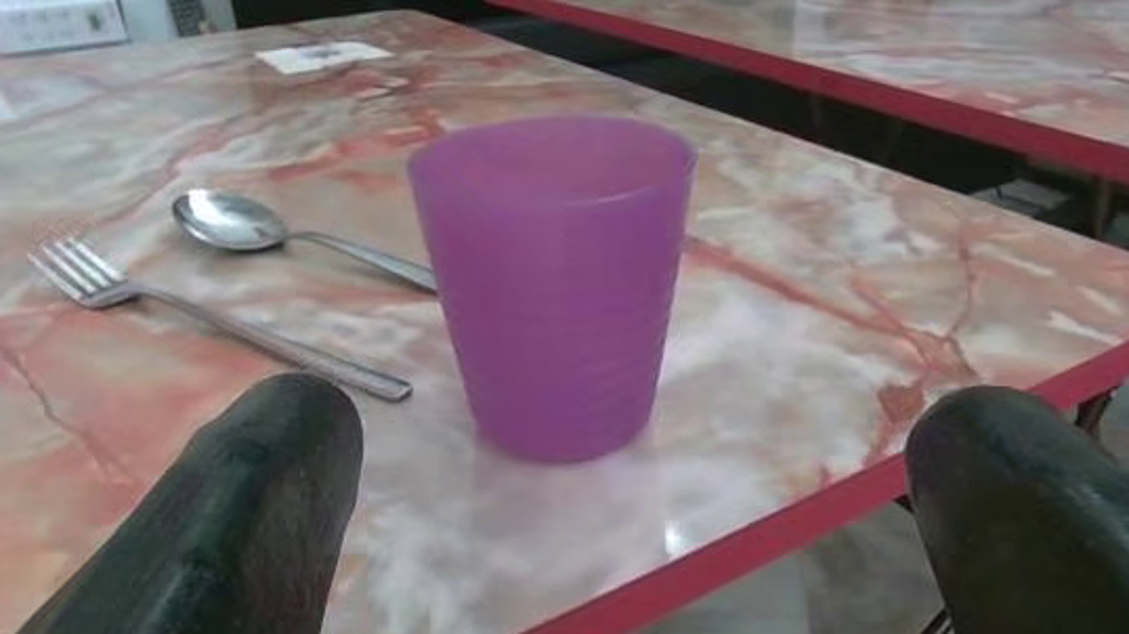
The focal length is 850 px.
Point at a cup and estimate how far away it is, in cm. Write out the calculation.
Position in the image: (552, 282)
Edges: (437, 289), (674, 289)
Apparent size = 674 - 437 = 237 px
True size ≈ 6.1 cm
Depth = focal length × true size / apparent size = 850 × 6.1 / 237 = 21.9 cm
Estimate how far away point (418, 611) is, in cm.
19.5
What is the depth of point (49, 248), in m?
0.382
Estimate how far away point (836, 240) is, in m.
0.366
